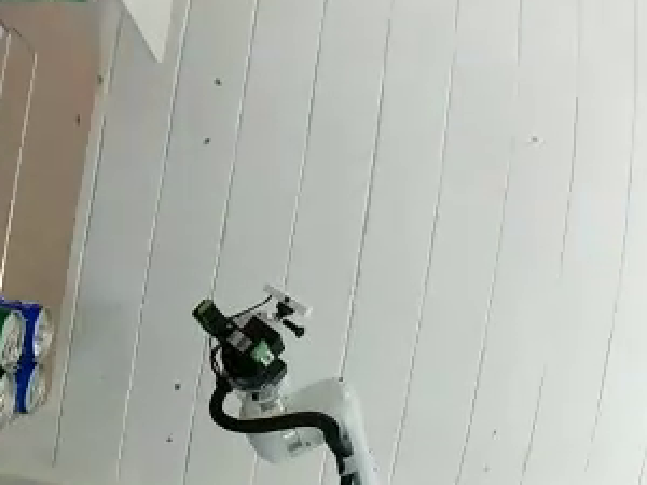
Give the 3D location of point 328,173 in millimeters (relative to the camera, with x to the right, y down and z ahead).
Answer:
(18, -194, 2203)

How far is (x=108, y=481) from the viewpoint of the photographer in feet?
6.824

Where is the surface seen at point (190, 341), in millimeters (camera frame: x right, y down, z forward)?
(-365, 273, 2132)

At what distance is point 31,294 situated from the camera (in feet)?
3.342

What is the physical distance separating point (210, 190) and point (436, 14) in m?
0.850

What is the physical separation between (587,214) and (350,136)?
0.733 meters

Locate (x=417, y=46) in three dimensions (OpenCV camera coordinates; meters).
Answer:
(0.285, -0.572, 2.243)

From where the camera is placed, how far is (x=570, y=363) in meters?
2.196

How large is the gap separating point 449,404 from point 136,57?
133.7cm

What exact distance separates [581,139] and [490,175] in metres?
0.317

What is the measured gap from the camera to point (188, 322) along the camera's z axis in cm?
213.8

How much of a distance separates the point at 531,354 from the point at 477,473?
0.370 meters

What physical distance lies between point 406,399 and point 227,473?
1.777ft

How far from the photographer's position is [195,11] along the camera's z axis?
2225mm

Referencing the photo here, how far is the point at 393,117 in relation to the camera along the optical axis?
2.224 meters

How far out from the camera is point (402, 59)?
2.238 meters

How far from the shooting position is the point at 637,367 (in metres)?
2.213

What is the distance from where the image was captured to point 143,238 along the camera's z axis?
2.158 metres
